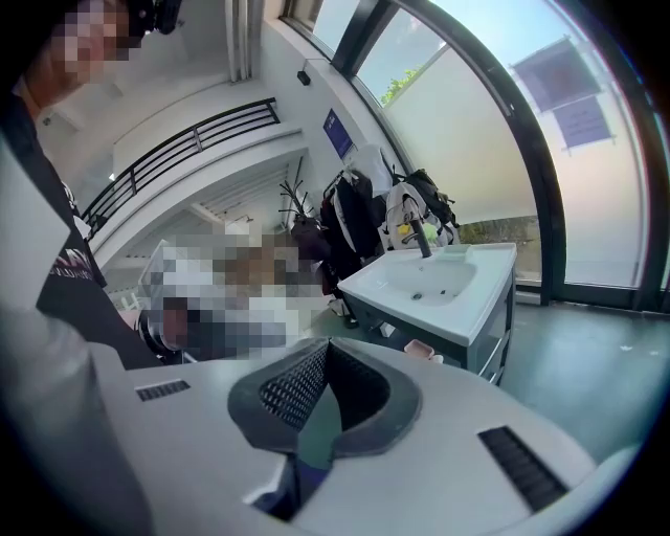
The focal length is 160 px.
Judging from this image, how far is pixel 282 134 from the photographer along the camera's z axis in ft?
6.127

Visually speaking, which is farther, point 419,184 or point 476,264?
point 419,184

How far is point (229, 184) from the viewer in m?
1.877

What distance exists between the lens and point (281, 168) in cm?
277.4

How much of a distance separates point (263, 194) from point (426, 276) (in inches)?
152.58

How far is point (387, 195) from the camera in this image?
3.552ft

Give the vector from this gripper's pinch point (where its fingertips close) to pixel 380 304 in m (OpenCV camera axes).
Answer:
(0.160, 0.080, 0.395)

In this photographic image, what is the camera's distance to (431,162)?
1059 mm

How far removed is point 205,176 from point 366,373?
100.46 inches

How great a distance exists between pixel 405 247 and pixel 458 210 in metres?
0.675

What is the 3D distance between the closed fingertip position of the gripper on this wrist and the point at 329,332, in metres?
1.977

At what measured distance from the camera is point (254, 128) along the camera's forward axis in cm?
186.0

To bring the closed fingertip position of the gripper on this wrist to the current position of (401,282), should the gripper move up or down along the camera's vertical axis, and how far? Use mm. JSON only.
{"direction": "down", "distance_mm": 39}

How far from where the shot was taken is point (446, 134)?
32.34 inches

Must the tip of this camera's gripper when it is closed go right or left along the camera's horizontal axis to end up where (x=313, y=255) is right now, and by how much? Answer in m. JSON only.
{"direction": "left", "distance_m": 0.180}

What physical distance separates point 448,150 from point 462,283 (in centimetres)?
110.0

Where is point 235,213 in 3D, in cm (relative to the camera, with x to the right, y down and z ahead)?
(-232.4, -119.6, 326.9)

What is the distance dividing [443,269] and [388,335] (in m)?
0.467

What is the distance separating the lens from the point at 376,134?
1158 millimetres

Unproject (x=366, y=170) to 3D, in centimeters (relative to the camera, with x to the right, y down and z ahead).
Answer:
(25.3, -72.2, 110.1)

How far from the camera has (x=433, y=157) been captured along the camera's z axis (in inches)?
40.08

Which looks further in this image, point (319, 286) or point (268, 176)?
point (268, 176)

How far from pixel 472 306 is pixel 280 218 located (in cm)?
402.8

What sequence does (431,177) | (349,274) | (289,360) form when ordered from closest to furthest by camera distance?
(289,360)
(431,177)
(349,274)

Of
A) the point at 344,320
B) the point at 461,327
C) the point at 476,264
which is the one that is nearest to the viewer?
the point at 461,327

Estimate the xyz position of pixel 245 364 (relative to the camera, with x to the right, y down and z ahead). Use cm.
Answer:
(-4.1, 4.7, 6.0)

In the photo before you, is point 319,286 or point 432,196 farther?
point 319,286
